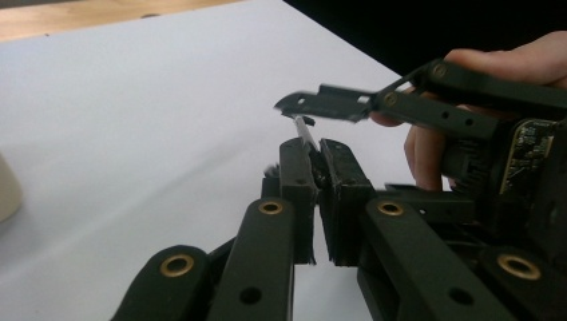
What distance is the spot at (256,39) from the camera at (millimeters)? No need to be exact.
440
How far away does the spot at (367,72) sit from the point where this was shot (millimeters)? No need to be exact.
466
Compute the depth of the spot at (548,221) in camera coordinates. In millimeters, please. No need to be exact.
95
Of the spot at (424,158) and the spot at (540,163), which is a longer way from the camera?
spot at (424,158)
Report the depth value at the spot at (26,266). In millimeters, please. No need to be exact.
179
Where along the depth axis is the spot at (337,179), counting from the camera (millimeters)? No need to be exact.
85
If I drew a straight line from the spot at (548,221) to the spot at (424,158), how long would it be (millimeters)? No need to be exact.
78
